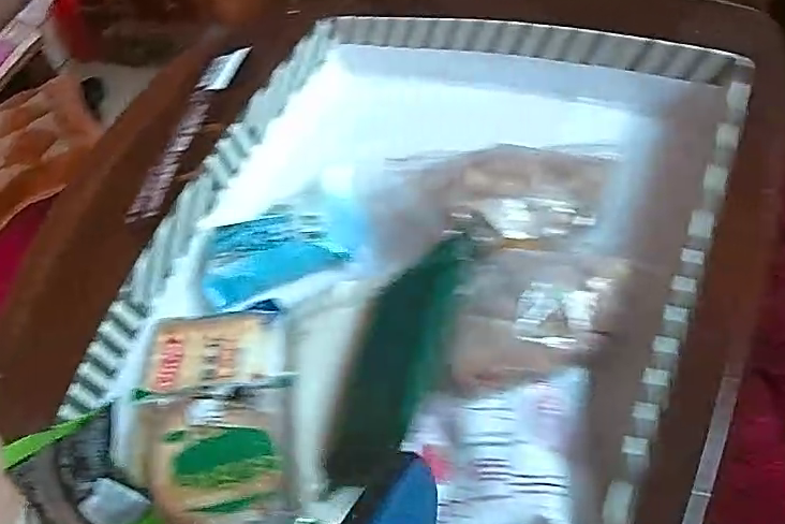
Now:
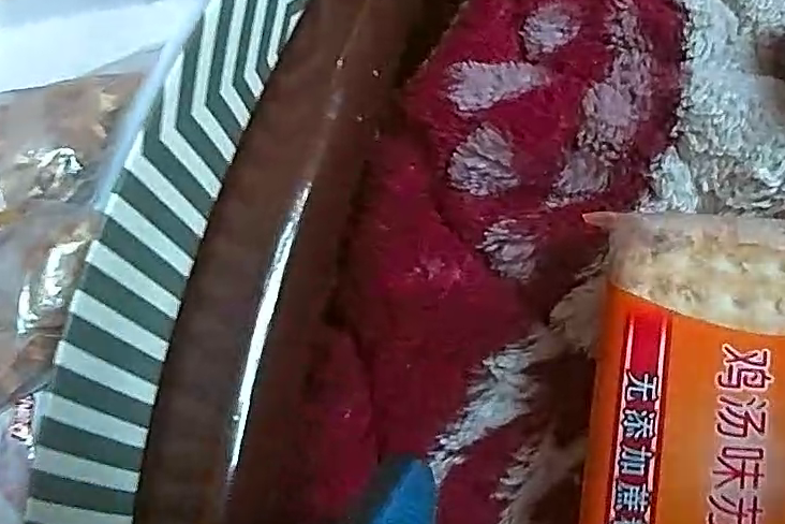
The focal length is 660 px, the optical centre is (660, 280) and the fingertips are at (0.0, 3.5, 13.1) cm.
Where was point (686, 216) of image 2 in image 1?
out of view
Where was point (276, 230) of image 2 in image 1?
[740, 299]
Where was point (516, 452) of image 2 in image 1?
out of view
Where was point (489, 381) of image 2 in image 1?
out of view
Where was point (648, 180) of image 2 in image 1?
out of view
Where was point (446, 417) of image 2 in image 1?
out of view
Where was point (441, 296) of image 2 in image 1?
out of view
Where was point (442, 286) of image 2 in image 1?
out of view
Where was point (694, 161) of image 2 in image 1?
out of view
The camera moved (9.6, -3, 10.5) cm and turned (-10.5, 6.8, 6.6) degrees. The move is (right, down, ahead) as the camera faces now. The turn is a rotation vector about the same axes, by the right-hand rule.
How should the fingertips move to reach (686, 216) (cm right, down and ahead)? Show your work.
Match in image 1: out of view, so can't triangulate
Depth by eye: about 13.8 cm
Right of the camera = (x - centre x) * depth / focal length = (686 - 660) * 13.8 / 660 = 0.5 cm
Down from the camera = (y - centre y) * depth / focal length = (216 - 280) * 13.8 / 660 = -1.3 cm
Offset = (right, down, depth) - fingertips = (0.5, -1.3, 13.8) - (0.0, 3.5, 13.1) = (0.5, -4.8, 0.7) cm
Would closing now pinch that exact spot? no
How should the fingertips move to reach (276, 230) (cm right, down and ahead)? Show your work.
Match in image 1: (740, 299)
Lens distortion: too large to triangulate
Depth by eye: about 14.6 cm
Right of the camera: about -9.7 cm
Down from the camera: about -1.3 cm
Offset = (right, down, depth) - fingertips = (-9.7, -1.3, 14.6) - (0.0, 3.5, 13.1) = (-9.7, -4.8, 1.5) cm
Would closing now pinch that exact spot? no
